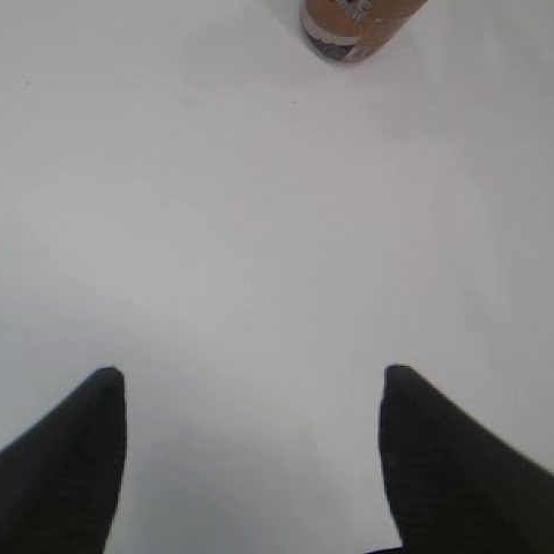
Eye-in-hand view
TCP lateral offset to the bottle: Right by 52 mm
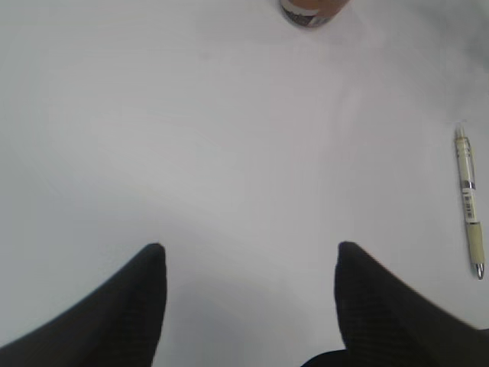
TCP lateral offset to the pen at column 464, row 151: Right by 203 mm
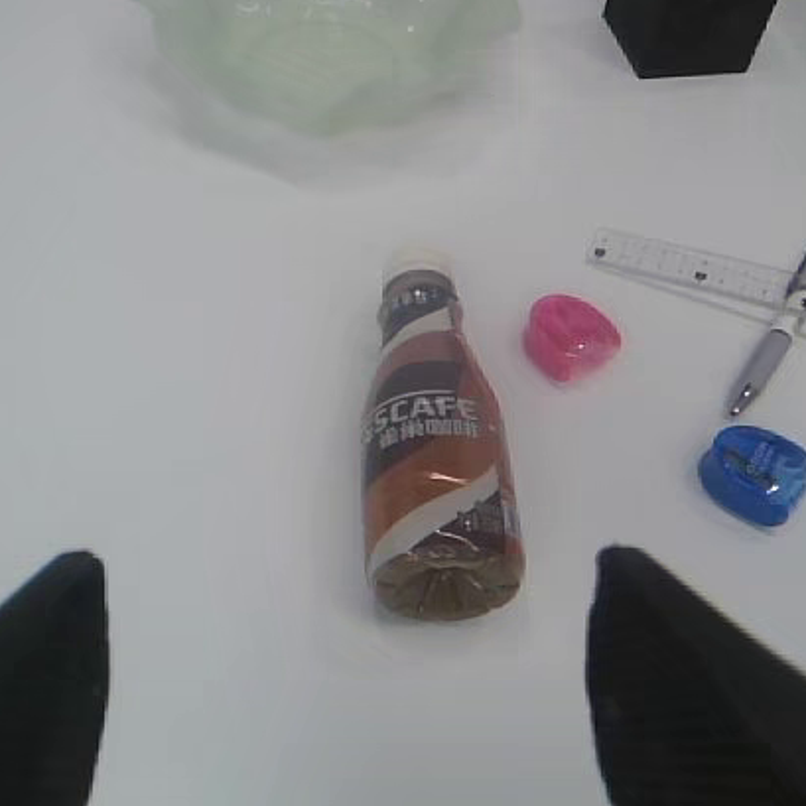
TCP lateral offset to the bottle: Right by 35 mm
